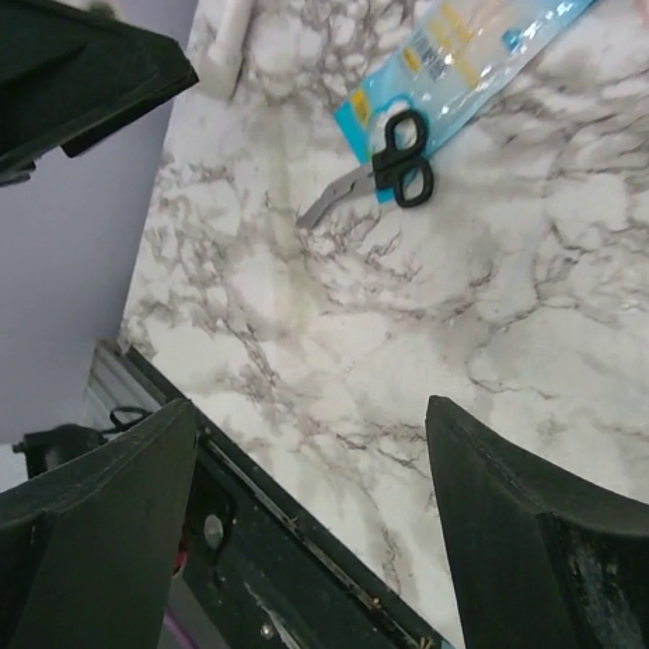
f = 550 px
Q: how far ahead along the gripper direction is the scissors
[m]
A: 0.243
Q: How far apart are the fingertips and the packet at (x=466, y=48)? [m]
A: 0.285
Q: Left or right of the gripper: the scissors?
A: right
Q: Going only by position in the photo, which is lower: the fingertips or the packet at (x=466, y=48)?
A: the fingertips
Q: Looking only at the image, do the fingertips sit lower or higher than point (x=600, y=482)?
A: higher
